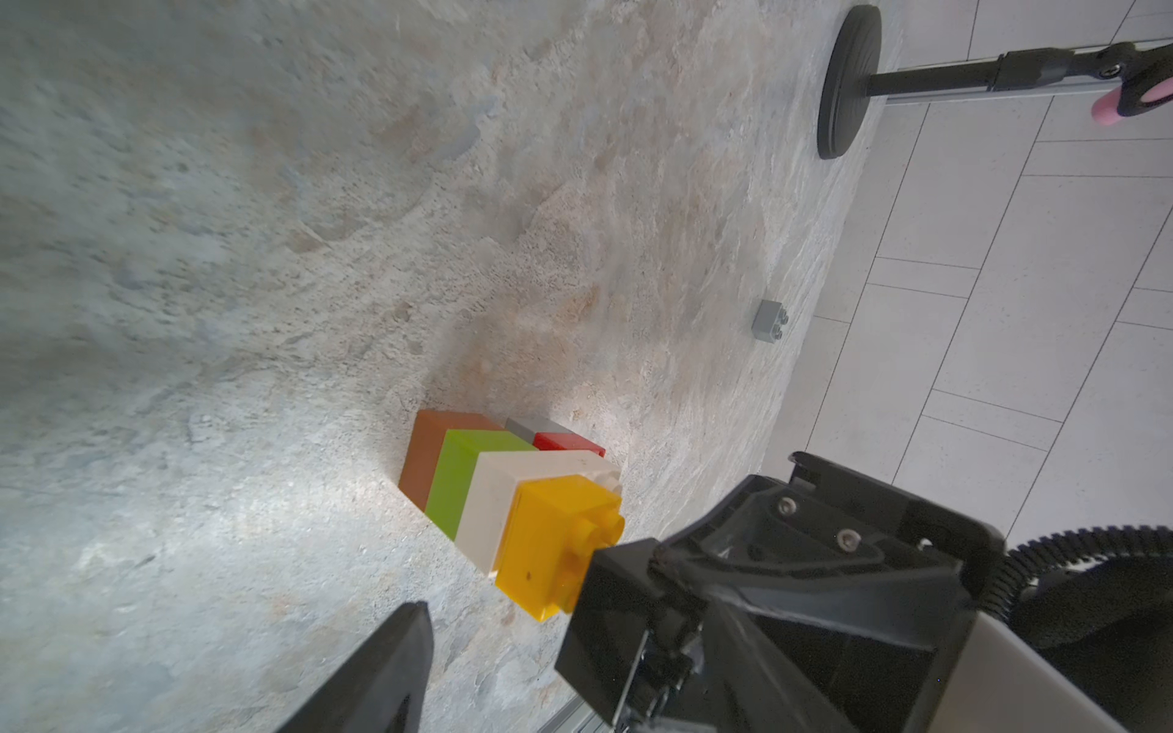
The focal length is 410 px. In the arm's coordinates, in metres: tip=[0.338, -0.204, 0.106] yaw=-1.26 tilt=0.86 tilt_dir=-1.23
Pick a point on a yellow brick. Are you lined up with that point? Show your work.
Yellow brick: at (553, 540)
Where the gripper would land if it went straight down: (382, 461)
Error right in the image ≈ 0.011 m
Error up in the image ≈ 0.003 m
Image right, in the arm's axes = (cos(yaw), sin(yaw)) = (cos(-1.26), sin(-1.26)) = (0.306, -0.952)
Image up, in the arm's axes = (-sin(yaw), cos(yaw)) = (0.952, 0.306)
Move = error right × image right + error up × image up = 0.011 × (0.306, -0.952) + 0.003 × (0.952, 0.306) = (0.006, -0.010) m
New position = tip + move = (0.338, -0.204) + (0.006, -0.010) = (0.344, -0.214) m
Length of the move = √(0.006² + (-0.010)²) = 0.012 m
Lined up (within 0.02 m)? 0.012 < 0.02, so yes
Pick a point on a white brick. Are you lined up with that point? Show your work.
White brick: at (501, 495)
Where the gripper would land if it went straight down: (382, 461)
Error right in the image ≈ 0.011 m
Error up in the image ≈ 0.006 m (measured in the arm's xy plane; from this camera angle, the point appears below the landing spot)
Image right, in the arm's axes = (cos(yaw), sin(yaw)) = (cos(-1.26), sin(-1.26)) = (0.306, -0.952)
Image up, in the arm's axes = (-sin(yaw), cos(yaw)) = (0.952, 0.306)
Move = error right × image right + error up × image up = 0.011 × (0.306, -0.952) + 0.006 × (0.952, 0.306) = (0.009, -0.009) m
New position = tip + move = (0.338, -0.204) + (0.009, -0.009) = (0.347, -0.213) m
Length of the move = √(0.009² + (-0.009)²) = 0.013 m
Lined up (within 0.02 m)? 0.013 < 0.02, so yes
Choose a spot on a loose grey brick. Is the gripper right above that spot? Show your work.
Loose grey brick: at (770, 321)
Where the gripper would land if it went straight down: (382, 461)
Error right in the image ≈ 0.379 m
Error up in the image ≈ -0.037 m (measured in the arm's xy plane; from this camera angle, the point appears above the landing spot)
Image right, in the arm's axes = (cos(yaw), sin(yaw)) = (cos(-1.26), sin(-1.26)) = (0.306, -0.952)
Image up, in the arm's axes = (-sin(yaw), cos(yaw)) = (0.952, 0.306)
Move = error right × image right + error up × image up = 0.379 × (0.306, -0.952) + (-0.037) × (0.952, 0.306) = (0.081, -0.372) m
New position = tip + move = (0.338, -0.204) + (0.081, -0.372) = (0.419, -0.576) m
Length of the move = √(0.081² + (-0.372)²) = 0.381 m
Lined up (within 0.02 m)? 0.381 ≥ 0.02, so no
